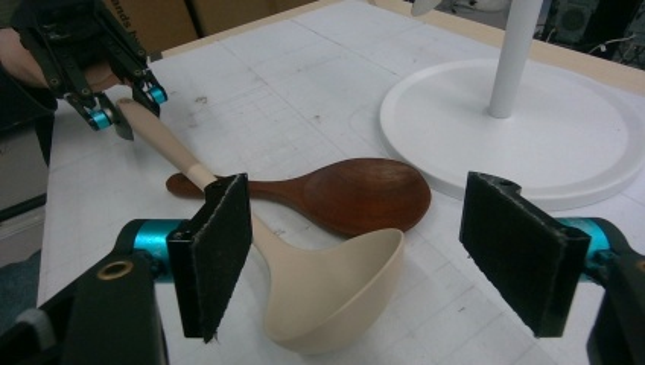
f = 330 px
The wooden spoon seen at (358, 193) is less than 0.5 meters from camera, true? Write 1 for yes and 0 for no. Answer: 1
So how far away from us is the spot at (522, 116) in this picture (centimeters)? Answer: Roughly 28.2 centimeters
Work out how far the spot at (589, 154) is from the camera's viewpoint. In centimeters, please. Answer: Roughly 24.1 centimeters
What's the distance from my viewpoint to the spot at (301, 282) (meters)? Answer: Roughly 0.196 meters
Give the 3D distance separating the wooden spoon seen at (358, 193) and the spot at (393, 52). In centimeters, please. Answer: Roughly 26.2 centimeters
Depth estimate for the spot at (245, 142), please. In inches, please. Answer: Roughly 12.8 inches
